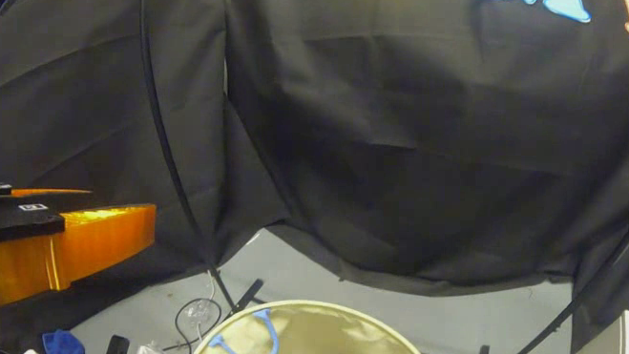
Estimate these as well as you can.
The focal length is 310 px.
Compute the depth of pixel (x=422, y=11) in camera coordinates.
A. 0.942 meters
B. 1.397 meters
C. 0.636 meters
C.
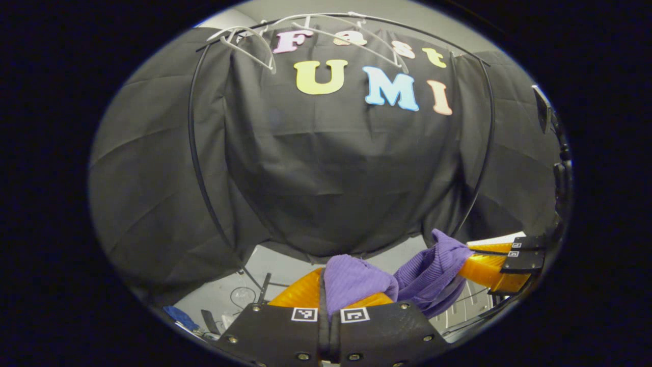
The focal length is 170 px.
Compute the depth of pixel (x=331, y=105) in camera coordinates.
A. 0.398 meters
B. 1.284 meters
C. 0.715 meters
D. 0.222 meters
C.
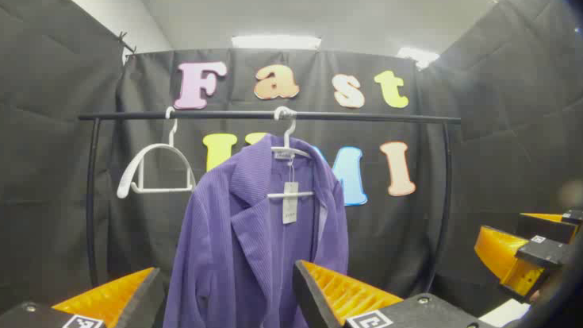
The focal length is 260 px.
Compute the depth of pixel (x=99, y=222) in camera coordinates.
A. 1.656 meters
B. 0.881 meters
B.
